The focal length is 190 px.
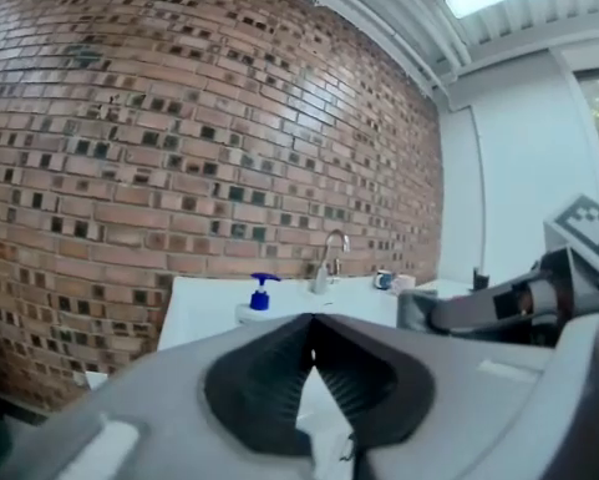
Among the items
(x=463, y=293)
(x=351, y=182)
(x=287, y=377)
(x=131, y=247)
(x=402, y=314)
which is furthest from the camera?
(x=463, y=293)

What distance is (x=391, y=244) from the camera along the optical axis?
1.024 meters

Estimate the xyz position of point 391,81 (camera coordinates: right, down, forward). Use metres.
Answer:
(0.639, -1.081, 0.950)

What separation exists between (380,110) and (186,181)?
3.562 feet

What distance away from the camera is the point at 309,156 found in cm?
70.0

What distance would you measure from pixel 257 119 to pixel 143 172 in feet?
1.358

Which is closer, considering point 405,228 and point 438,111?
point 405,228

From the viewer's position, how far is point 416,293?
162 mm

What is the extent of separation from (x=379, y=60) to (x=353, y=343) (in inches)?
62.02

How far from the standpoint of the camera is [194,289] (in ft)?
1.702

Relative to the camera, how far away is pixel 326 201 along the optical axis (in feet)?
2.507

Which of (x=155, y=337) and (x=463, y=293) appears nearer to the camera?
(x=155, y=337)

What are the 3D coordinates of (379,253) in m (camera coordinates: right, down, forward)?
(0.432, 0.079, 0.973)

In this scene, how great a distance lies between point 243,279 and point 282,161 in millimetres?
444

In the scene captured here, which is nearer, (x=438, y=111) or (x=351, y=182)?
(x=351, y=182)

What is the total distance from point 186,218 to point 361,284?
78.5cm

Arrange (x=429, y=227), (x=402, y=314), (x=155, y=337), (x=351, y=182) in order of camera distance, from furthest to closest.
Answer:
(x=429, y=227) > (x=351, y=182) > (x=155, y=337) > (x=402, y=314)

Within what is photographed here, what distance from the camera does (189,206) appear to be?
51.7 centimetres

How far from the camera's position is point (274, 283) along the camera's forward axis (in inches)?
26.48

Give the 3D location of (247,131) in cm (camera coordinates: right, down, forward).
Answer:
(-18.2, -37.1, 57.0)

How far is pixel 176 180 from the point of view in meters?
0.487

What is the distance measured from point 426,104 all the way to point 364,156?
1191 millimetres

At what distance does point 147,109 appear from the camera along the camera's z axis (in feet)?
1.318
